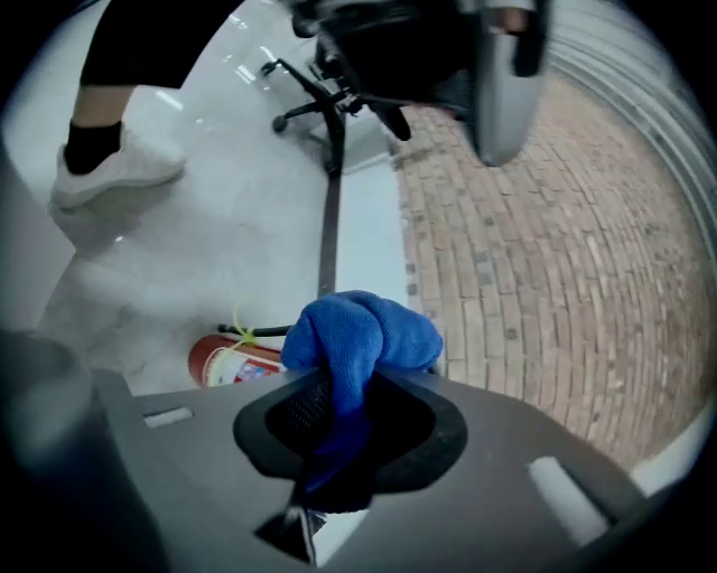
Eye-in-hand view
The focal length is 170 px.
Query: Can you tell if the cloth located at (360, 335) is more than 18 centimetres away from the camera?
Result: no
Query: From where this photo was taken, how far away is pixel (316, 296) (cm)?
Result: 62.7
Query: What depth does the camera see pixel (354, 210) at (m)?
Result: 0.675
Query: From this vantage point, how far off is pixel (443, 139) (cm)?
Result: 61.2
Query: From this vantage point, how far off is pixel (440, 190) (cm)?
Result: 56.2
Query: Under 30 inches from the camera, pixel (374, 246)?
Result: yes
